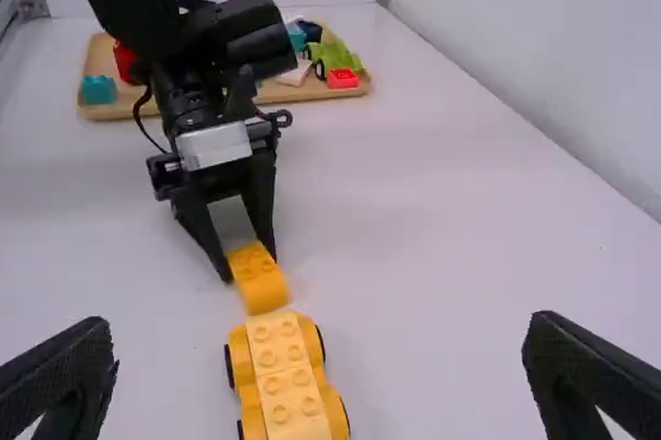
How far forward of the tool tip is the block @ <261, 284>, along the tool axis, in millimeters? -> It's 181 millimeters.
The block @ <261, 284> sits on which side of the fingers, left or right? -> Left!
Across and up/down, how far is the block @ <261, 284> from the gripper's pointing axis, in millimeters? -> It's 42 millimeters to the left and 134 millimeters down in the gripper's frame.
